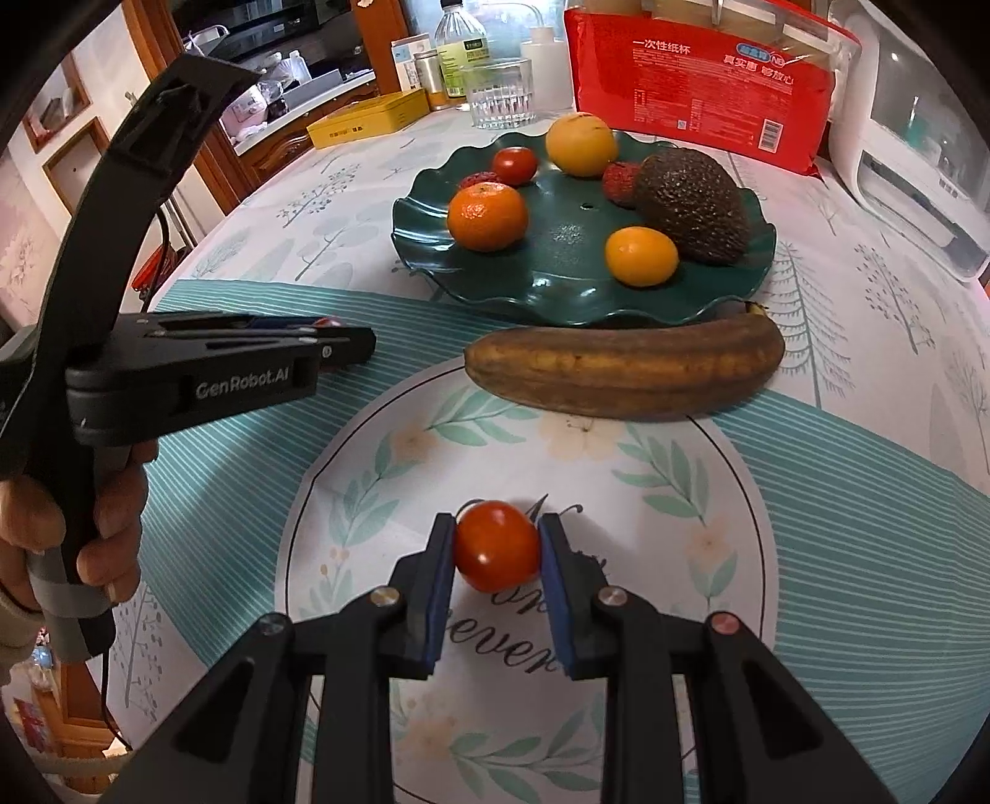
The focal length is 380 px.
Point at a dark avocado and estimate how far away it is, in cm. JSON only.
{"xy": [685, 193], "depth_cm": 14.5}
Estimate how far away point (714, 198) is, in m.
0.141
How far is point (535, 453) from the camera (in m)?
0.146
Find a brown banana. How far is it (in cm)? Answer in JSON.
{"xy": [637, 375], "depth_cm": 12.1}
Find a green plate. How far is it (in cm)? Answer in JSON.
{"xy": [551, 277], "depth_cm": 18.3}
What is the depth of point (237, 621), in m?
0.127
